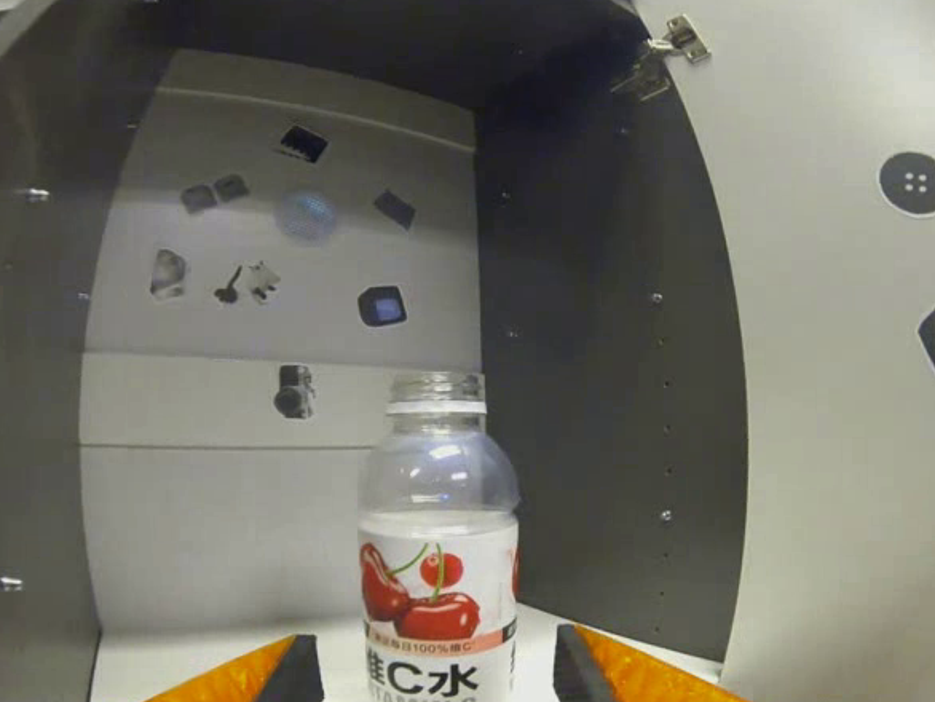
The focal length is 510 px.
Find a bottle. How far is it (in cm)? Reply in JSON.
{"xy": [437, 493], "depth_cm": 18.4}
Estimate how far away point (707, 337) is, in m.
0.300
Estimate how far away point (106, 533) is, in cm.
35.5
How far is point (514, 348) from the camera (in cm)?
49.7
